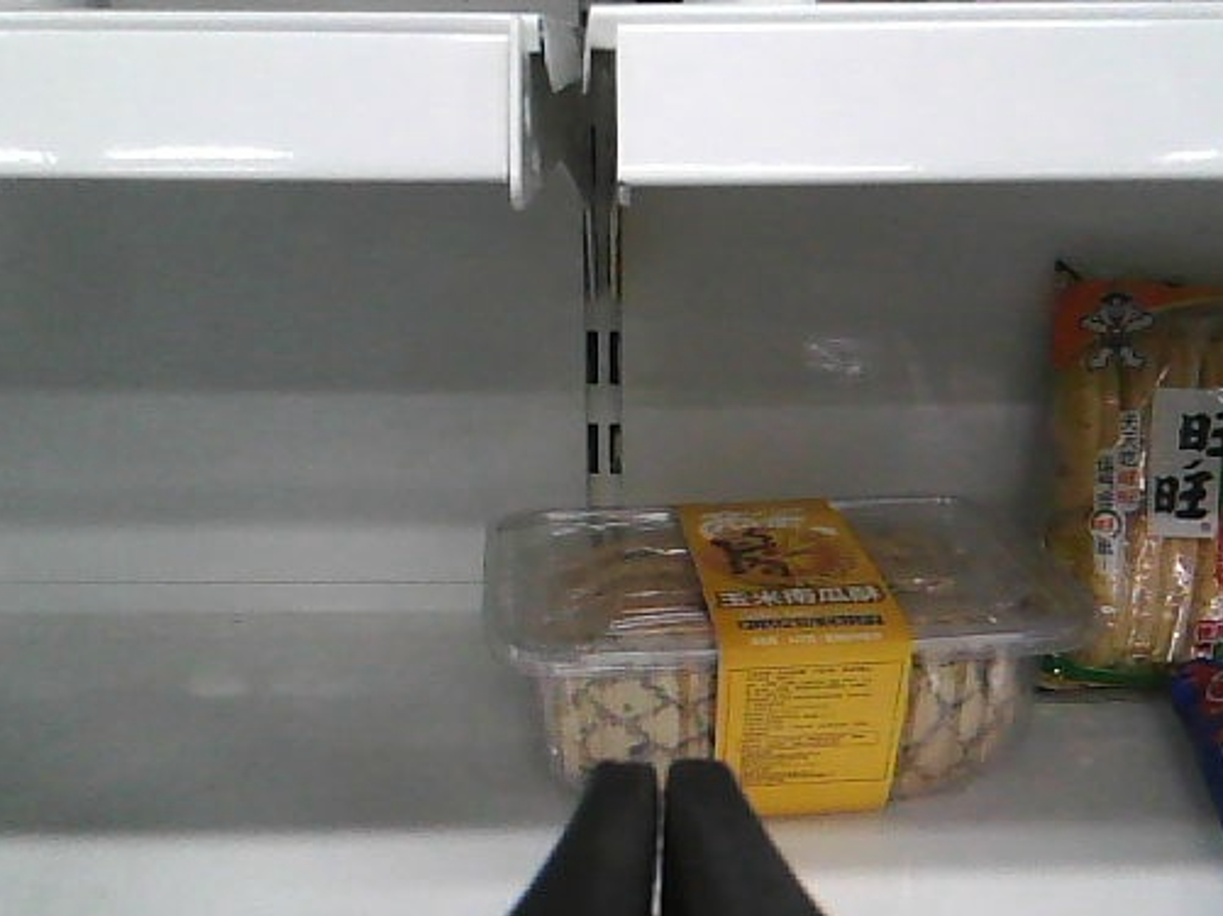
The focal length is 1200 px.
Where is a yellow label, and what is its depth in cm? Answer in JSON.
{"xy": [787, 646], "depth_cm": 44.2}
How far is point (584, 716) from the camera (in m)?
0.465
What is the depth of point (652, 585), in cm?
49.3
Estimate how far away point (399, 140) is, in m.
0.240
